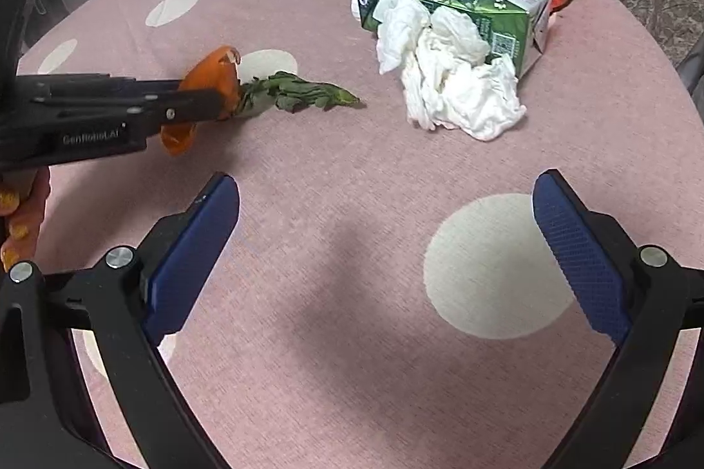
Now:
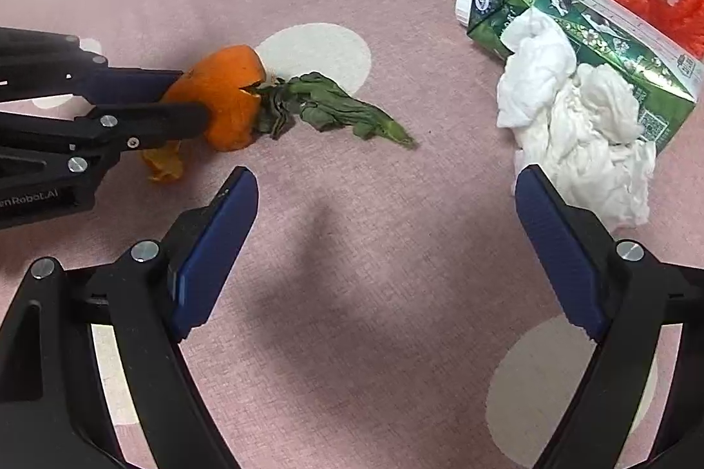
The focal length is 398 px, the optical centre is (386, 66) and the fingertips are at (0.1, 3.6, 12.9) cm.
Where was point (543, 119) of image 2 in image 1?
[412, 59]
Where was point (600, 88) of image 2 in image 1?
[440, 22]
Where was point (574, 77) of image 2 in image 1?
[430, 26]
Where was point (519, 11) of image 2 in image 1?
out of view
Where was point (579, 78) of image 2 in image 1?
[432, 25]
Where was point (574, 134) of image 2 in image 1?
[439, 64]
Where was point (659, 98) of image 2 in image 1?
[500, 20]
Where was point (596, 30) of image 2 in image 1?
out of view
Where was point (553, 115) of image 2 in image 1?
[418, 54]
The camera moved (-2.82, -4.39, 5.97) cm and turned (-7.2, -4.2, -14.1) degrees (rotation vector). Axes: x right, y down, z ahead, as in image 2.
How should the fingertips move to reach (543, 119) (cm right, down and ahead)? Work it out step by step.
In image 1: (412, 59)
Lens distortion: small
Corrected for the turn = (412, 59) rotated by (7.2, 4.2, 14.1) degrees = (449, 19)
Disparity in y = 19 − 119 = -100 px
Pixels from centre = 19 − 66 = -47 px
Depth = (focal length × move down − pixels from centre × move ahead) / disparity = (398 × (-4.39) − (-47) × 5.97) / (-100) = (-1747.22 − (-280.59)) / (-100) = -1466.63 / (-100) = 14.7 cm
Right of the camera ≈ 6.2 cm
Down from the camera ≈ 2.1 cm
From the fingertips = (right, down, depth) − fingertips = (6.2, 2.1, 14.7) − (0.1, 3.6, 12.9) = (6.1, -1.5, 1.8) cm
Between the fingers? no
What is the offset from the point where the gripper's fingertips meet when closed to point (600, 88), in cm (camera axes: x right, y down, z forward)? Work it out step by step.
In image 1: (440, 22)
Lens distortion: too large to triangulate
Estimated depth ≈ 12.6 cm
Right of the camera ≈ 7.6 cm
Down from the camera ≈ 0.8 cm
From the fingertips = (right, down, depth) − fingertips = (7.6, 0.8, 12.6) − (0.1, 3.6, 12.9) = (7.5, -2.8, -0.3) cm
Between the fingers? no
